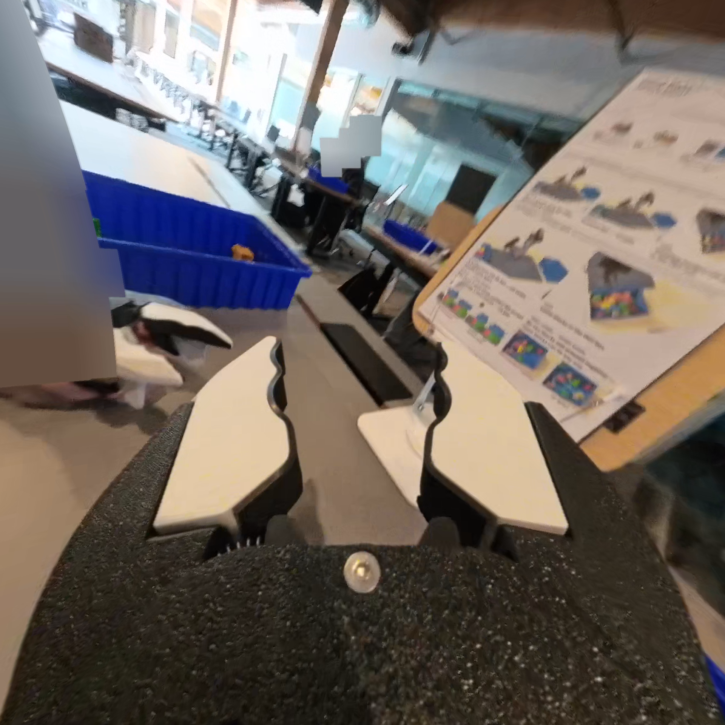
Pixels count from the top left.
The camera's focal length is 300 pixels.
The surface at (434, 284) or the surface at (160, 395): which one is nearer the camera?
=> The surface at (160, 395) is the nearer one.
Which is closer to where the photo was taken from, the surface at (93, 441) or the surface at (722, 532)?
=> The surface at (93, 441) is nearer.
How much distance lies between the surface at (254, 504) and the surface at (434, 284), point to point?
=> Estimated: 48 centimeters.
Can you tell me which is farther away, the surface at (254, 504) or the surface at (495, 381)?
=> The farther one is the surface at (495, 381).
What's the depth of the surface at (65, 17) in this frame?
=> Somewhere near 350 centimeters.
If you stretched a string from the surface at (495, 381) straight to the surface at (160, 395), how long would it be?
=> Around 39 centimeters.
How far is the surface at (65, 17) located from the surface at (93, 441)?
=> Roughly 606 centimeters in a straight line.
